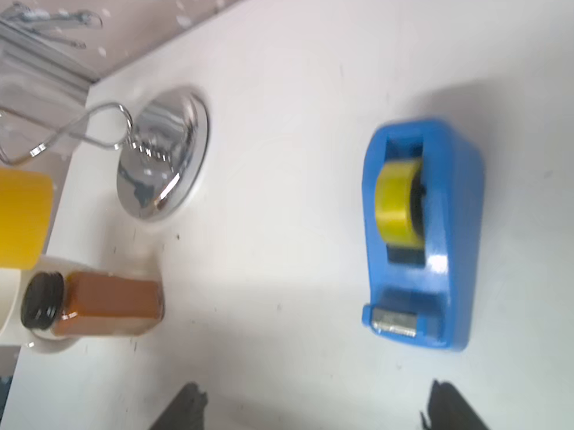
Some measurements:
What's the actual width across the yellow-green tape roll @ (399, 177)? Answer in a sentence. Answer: Width-wise, the yellow-green tape roll @ (399, 177) comes in at 23 mm.
